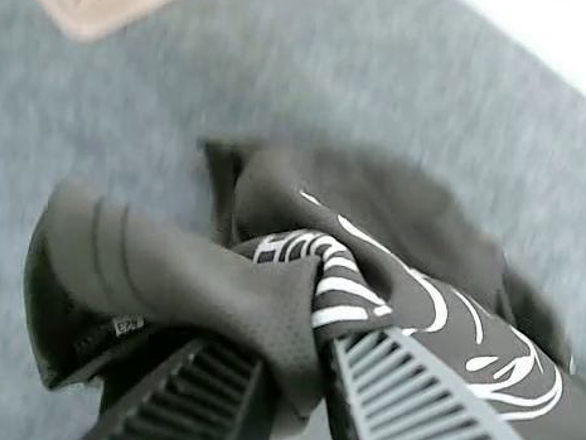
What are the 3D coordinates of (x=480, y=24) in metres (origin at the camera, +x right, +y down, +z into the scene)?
(0.118, -0.122, 0.353)

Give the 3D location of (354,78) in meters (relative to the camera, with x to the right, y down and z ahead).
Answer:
(0.037, -0.084, 0.337)

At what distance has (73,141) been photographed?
31.4cm

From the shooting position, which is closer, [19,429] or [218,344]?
[218,344]

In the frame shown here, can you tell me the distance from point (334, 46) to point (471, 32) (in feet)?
0.289

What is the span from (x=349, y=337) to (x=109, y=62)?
26.8cm

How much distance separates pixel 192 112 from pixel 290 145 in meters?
0.058

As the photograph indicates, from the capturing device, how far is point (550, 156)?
33.6 cm

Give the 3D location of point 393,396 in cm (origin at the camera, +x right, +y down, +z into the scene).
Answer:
(1.6, 2.8, 9.2)

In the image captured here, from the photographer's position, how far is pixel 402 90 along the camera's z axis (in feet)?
1.110

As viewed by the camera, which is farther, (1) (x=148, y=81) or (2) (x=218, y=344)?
(1) (x=148, y=81)

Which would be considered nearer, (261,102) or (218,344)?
(218,344)

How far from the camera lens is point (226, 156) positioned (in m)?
0.317

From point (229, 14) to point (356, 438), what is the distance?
0.298 meters

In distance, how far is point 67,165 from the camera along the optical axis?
31.1 centimetres

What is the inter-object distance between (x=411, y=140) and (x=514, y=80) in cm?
7.9

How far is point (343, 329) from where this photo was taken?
111 millimetres

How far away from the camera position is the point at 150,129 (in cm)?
31.9

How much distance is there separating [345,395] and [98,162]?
25.3 cm

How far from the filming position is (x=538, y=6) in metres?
0.351

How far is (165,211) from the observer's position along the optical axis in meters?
0.310
